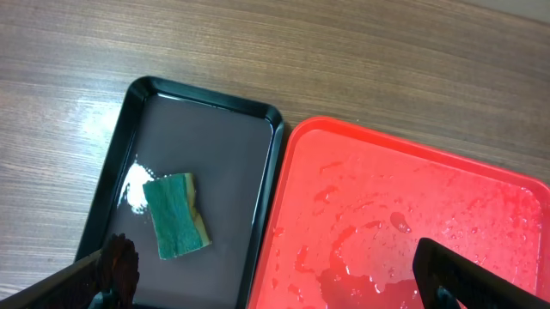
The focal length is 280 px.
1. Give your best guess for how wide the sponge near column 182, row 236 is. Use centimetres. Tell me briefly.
Approximately 5 centimetres.
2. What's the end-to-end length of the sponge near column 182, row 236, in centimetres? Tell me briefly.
9 centimetres end to end.
